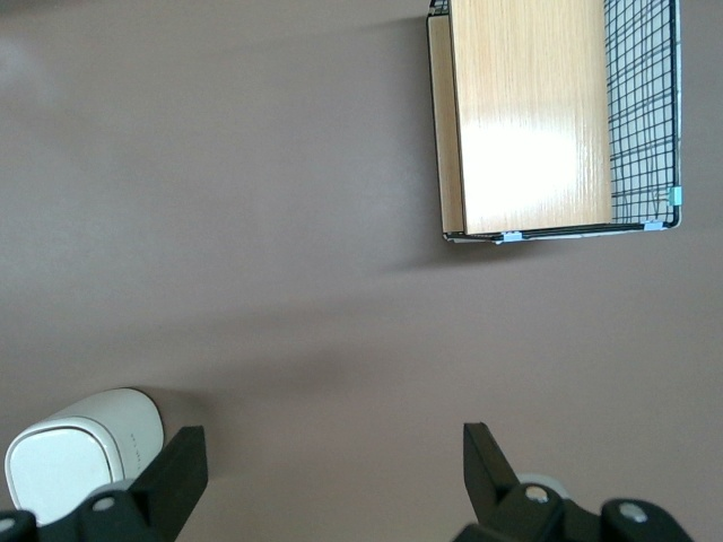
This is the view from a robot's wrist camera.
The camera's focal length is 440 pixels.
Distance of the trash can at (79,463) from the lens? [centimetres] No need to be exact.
About 50 cm
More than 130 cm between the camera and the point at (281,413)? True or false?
False
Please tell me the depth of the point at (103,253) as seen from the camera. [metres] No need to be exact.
About 0.62 m
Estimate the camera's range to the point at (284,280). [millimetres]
About 618 mm
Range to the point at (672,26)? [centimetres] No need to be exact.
About 36 cm
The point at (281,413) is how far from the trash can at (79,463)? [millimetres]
About 249 mm
